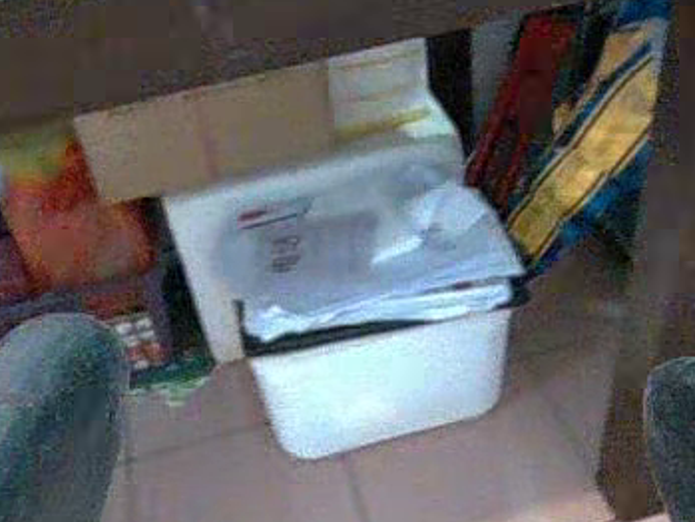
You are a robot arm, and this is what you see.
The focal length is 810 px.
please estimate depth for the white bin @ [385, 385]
About 93.6 cm.
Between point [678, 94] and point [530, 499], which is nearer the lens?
Point [678, 94].
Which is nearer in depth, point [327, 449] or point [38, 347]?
Point [38, 347].
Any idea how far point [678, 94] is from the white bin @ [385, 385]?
About 46.7 cm.
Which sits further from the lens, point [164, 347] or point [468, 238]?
Point [164, 347].
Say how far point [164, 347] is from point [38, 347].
About 107.6 cm.
